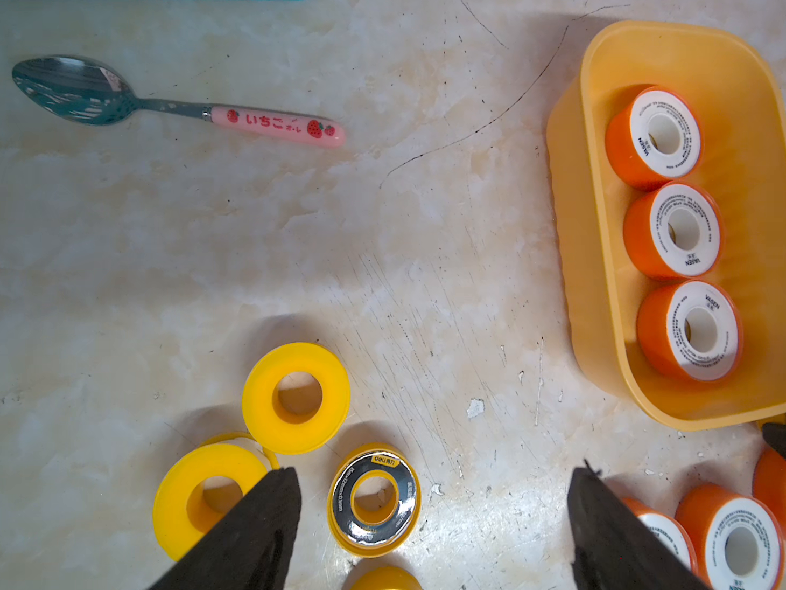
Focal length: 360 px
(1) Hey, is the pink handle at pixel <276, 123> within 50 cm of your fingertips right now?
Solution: yes
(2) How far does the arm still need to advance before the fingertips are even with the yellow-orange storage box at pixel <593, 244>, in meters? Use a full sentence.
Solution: In the gripper's forward direction, the gap from the tips to the yellow-orange storage box at pixel <593, 244> measures 0.146 m.
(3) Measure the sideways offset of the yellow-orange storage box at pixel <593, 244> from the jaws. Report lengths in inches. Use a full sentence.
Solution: The horizontal offset in the image from the tool tip to the yellow-orange storage box at pixel <593, 244> is 4.1 in to the right.
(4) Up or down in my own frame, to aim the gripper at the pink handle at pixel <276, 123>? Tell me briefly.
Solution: You'd move up.
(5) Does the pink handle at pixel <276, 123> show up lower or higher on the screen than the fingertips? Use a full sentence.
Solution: In the photo, the pink handle at pixel <276, 123> appears higher than the fingertips.
